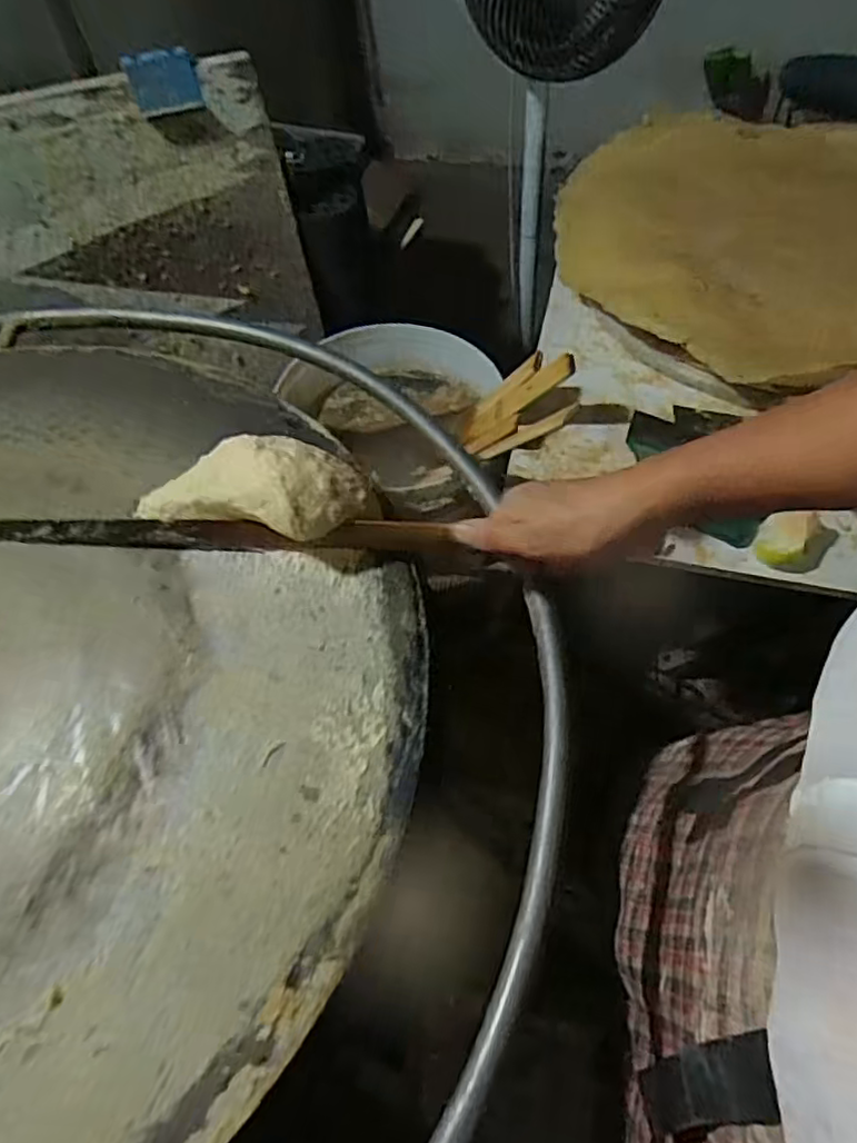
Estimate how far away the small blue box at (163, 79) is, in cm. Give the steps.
Edges: (130, 89), (198, 75)
Actual size ≈ 7.4 cm
Apparent size = √((198 - 130)² + (89 - 75)²) = 69 px
Focal length ≈ 700 px
Depth = focal length · actual size / apparent size = 700 · 7.4 / 69 = 75.1 cm
